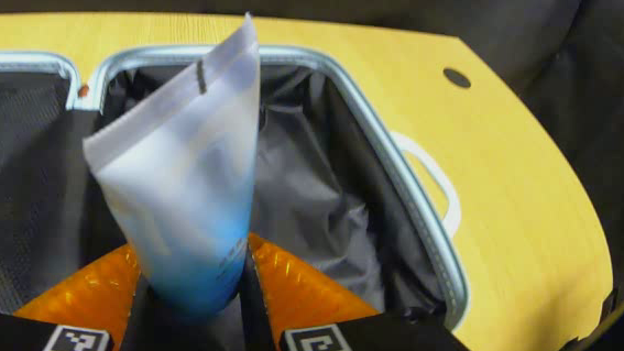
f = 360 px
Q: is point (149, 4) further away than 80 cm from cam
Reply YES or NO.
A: NO.
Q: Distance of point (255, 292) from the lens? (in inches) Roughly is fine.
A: ~4 in.
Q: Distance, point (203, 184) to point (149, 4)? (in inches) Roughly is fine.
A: ~17 in.
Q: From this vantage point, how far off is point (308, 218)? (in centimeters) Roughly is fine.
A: ~28 cm.
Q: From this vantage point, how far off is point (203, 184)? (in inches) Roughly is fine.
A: ~3 in.
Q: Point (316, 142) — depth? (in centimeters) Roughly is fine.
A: ~32 cm.
